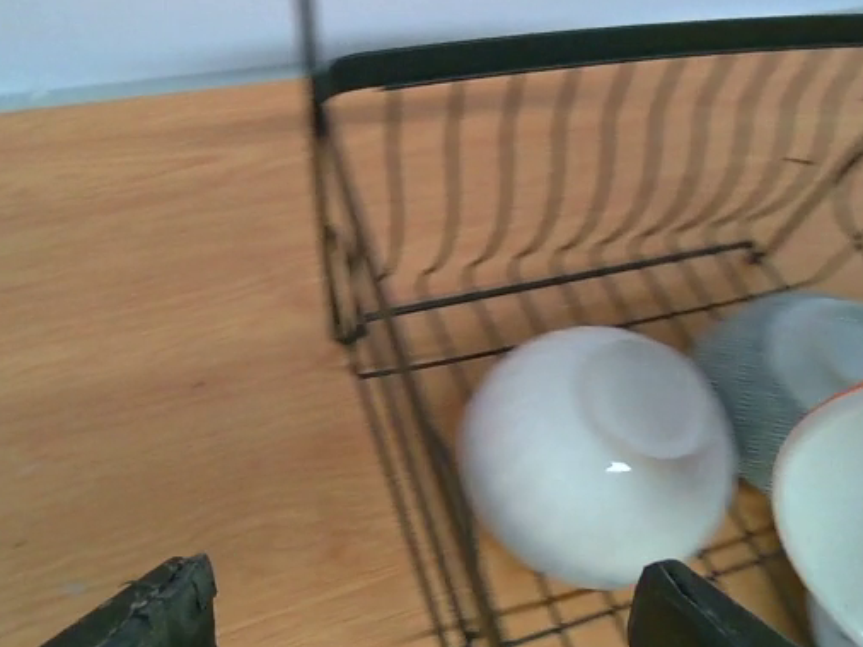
Which side edge, left or right, would the dish rack at (647, 178) leave the frame through if it took the shortest horizontal path out?
Answer:
right
To drag the white bowl at (597, 451) away from the centre of the photo, which way should it be pulled, left or right?
Answer:
right
